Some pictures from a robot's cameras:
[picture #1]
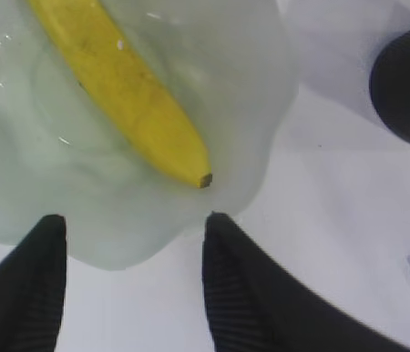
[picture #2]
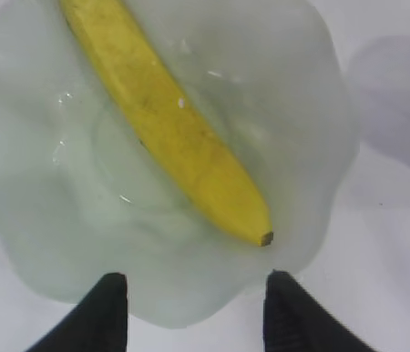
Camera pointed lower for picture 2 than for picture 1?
no

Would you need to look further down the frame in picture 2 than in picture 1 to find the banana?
yes

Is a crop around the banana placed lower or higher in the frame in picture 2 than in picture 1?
lower

